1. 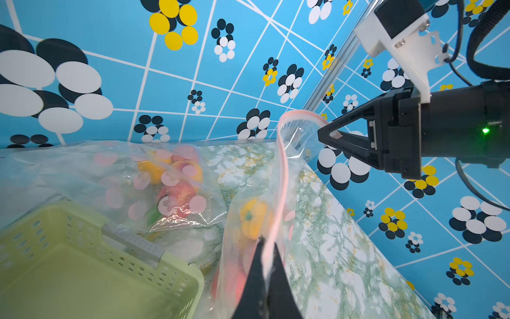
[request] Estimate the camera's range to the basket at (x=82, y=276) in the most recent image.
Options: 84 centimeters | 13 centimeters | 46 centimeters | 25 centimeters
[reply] 25 centimeters
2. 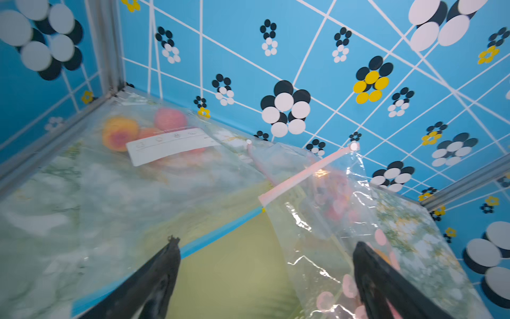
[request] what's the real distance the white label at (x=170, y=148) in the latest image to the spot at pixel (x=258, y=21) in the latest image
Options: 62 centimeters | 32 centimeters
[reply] 32 centimeters
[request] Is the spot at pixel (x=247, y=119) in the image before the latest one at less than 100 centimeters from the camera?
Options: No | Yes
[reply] Yes
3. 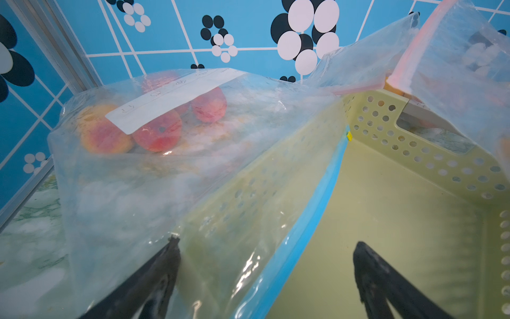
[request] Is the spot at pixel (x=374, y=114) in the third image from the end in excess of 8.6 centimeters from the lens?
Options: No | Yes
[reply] Yes
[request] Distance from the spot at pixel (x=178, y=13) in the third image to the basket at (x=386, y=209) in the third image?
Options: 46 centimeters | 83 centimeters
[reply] 46 centimeters
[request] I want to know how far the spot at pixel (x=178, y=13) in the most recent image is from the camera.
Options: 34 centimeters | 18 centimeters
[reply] 34 centimeters
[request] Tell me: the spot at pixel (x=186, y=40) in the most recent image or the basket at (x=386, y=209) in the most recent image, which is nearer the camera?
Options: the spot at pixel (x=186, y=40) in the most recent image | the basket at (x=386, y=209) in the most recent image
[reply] the basket at (x=386, y=209) in the most recent image
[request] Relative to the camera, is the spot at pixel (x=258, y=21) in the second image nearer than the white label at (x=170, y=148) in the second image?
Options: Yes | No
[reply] No
